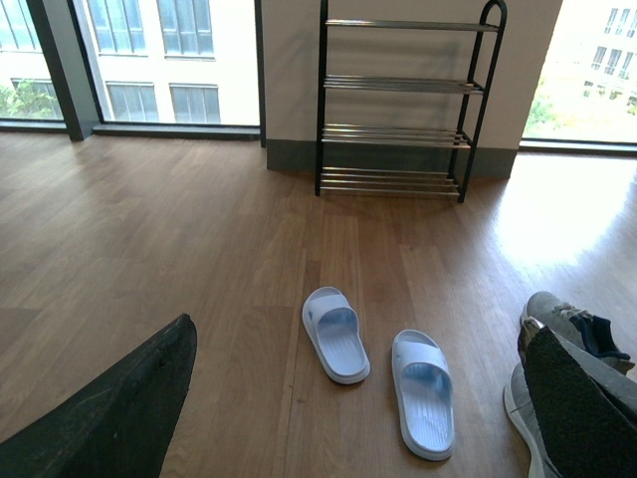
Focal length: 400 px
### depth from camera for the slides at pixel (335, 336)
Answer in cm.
About 76 cm.

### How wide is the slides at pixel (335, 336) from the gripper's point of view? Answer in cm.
About 10 cm.

